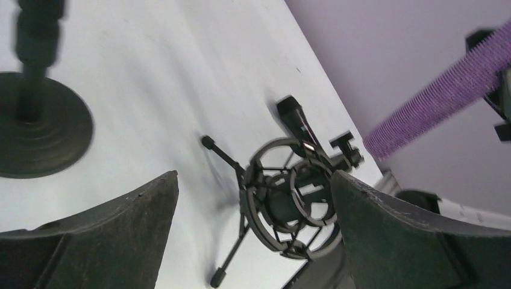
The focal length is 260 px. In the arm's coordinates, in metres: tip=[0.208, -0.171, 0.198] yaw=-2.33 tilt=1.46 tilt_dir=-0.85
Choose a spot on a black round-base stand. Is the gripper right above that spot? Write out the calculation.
Black round-base stand: pixel (47, 126)
Spot straight below the gripper: (144, 238)
Error right in the picture ≈ -0.119 m
Error up in the picture ≈ 0.087 m
Picture right, in the arm's axes = (cos(yaw), sin(yaw)) = (cos(-2.33), sin(-2.33)) = (-0.688, -0.725)
Picture up, in the arm's axes = (-sin(yaw), cos(yaw)) = (0.725, -0.688)
Move = error right × picture right + error up × picture up = -0.119 × (-0.688, -0.725) + 0.087 × (0.725, -0.688) = (0.145, 0.026) m
Goal = tip + move = (0.208, -0.171) + (0.145, 0.026) = (0.353, -0.145) m
Distance to move = √(0.145² + 0.026²) = 0.147 m
Lined up (within 0.02 m)? 0.147 ≥ 0.02, so no
